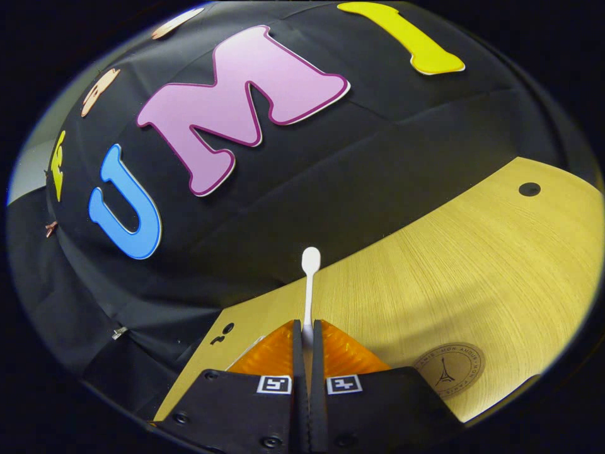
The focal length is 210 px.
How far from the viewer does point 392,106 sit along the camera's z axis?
10.61 inches

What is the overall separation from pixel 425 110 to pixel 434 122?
33 millimetres

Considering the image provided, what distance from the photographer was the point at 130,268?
18.41 inches

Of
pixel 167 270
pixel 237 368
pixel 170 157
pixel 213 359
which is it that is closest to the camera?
pixel 237 368

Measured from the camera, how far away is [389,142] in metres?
0.308

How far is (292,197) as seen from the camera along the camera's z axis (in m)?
0.372

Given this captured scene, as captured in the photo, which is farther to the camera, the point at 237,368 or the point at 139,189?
the point at 139,189

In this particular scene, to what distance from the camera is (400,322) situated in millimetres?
223

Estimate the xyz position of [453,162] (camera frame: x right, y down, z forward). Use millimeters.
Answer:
(309, -151, 310)

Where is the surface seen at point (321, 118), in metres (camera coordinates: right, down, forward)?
(0.032, -0.205, 0.291)

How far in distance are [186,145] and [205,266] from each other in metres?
0.337

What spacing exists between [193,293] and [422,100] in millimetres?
816

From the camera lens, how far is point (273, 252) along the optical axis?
45.0 cm

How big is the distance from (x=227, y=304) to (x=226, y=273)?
0.610 feet

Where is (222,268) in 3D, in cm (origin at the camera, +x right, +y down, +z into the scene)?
(-20.5, 11.9, 47.9)

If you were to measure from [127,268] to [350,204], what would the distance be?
0.700 meters

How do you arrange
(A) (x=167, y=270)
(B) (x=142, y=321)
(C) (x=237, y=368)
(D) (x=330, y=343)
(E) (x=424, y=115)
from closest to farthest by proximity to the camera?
(C) (x=237, y=368) < (D) (x=330, y=343) < (E) (x=424, y=115) < (A) (x=167, y=270) < (B) (x=142, y=321)

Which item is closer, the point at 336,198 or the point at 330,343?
the point at 330,343

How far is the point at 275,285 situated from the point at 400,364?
40.5 cm

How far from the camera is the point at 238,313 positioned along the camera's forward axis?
54.7cm

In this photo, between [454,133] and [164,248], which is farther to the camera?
[164,248]

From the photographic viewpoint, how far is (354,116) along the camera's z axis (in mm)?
286

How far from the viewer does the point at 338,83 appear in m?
0.253
